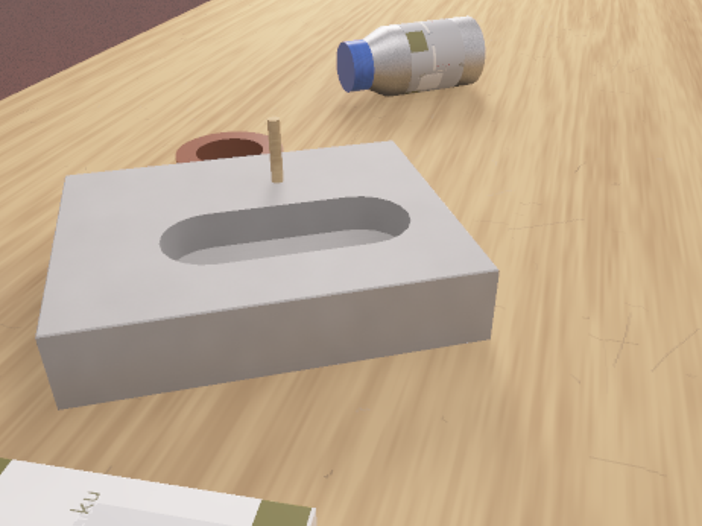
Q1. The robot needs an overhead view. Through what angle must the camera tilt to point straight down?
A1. approximately 59°

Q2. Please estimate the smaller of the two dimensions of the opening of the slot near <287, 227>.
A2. approximately 3.8 cm

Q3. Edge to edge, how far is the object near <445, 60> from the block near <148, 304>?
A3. approximately 12.6 cm

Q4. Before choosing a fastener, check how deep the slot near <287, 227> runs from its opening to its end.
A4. approximately 1.4 cm

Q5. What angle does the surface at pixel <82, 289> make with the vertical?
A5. approximately 90°

